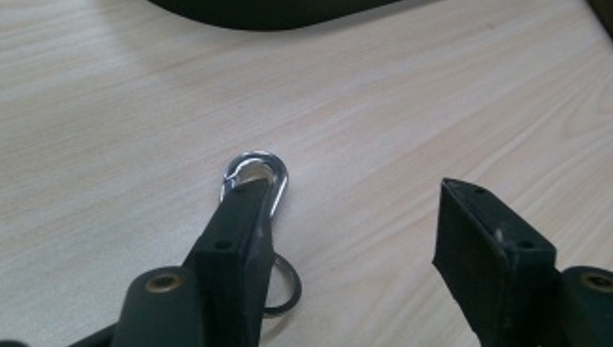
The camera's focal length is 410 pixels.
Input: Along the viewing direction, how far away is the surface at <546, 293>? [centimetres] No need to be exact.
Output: 7 centimetres or so.
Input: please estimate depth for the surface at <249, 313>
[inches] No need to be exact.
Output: Looks like 3 inches.
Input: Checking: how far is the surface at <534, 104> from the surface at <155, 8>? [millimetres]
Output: approx 203 millimetres
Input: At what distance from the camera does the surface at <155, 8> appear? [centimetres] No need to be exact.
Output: 19 centimetres.
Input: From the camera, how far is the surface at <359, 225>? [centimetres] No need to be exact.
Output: About 16 centimetres from the camera.
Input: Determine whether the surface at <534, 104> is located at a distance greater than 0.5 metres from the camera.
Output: No.
